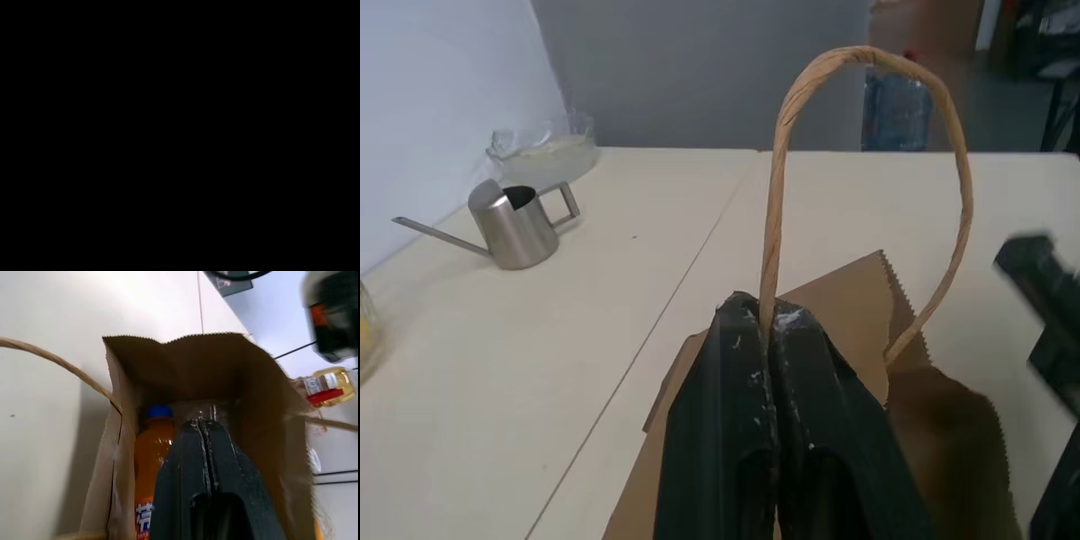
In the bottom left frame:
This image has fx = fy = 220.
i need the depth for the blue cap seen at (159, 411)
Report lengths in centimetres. It's 18.8 centimetres away.
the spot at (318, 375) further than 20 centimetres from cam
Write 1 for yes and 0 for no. 1
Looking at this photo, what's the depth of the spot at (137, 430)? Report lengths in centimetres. 19.0 centimetres.
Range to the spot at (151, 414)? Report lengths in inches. Depth: 7.3 inches.
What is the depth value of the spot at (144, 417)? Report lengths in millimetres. Around 193 millimetres.
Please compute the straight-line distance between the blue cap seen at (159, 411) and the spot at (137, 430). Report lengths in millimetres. Estimated: 26 millimetres.
